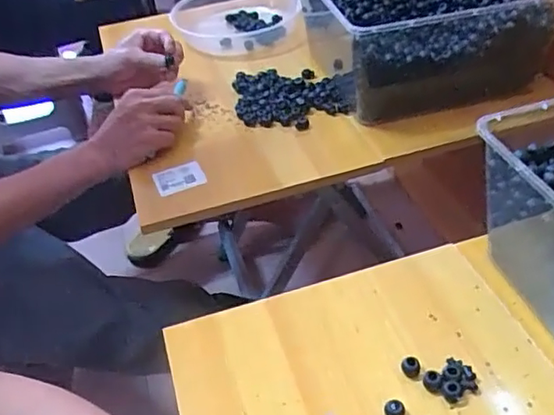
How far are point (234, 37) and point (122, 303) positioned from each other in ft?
1.50

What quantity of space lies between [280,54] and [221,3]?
0.24 m

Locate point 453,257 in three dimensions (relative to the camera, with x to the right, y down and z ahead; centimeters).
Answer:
(17.3, 4.9, 55.9)

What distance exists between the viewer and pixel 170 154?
72.8cm

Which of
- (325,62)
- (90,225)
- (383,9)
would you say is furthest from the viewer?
(90,225)

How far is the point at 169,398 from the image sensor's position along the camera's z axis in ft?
2.64

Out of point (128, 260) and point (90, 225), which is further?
point (128, 260)

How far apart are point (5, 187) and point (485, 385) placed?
53.2 centimetres

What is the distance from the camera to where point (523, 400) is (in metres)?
0.45

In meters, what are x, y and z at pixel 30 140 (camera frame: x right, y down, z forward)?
(-0.721, -0.195, 1.667)

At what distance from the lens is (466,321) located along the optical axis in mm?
507

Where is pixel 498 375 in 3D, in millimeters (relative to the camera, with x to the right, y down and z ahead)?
(180, 137, 464)

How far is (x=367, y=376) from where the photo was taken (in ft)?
1.54

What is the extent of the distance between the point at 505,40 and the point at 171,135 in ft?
1.46

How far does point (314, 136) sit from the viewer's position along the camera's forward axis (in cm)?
77.1

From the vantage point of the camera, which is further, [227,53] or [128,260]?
[128,260]

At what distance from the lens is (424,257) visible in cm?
56.5

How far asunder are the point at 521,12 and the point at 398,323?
44.0 cm

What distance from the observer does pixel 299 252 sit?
1215 mm

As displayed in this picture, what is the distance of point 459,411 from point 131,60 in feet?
2.04

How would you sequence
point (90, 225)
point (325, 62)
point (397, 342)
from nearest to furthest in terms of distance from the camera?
point (397, 342)
point (325, 62)
point (90, 225)

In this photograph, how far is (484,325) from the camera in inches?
19.69

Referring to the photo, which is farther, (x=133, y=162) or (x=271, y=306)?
(x=133, y=162)
